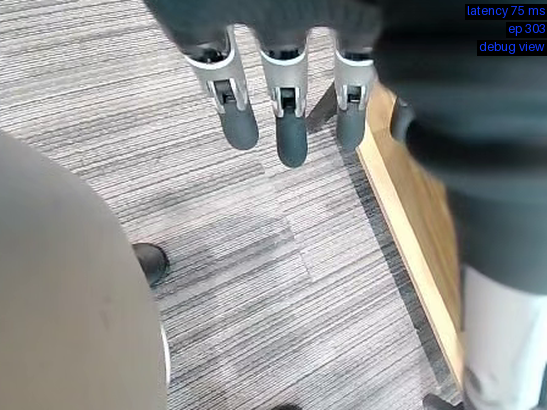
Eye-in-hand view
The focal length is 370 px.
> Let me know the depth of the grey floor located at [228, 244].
~57.0 cm
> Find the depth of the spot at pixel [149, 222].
~55.0 cm
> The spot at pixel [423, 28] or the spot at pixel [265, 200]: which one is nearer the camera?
the spot at pixel [423, 28]
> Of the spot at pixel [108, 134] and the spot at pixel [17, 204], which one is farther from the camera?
the spot at pixel [108, 134]
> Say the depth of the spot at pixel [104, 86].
~56.1 cm
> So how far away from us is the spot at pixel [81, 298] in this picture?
~15.7 cm
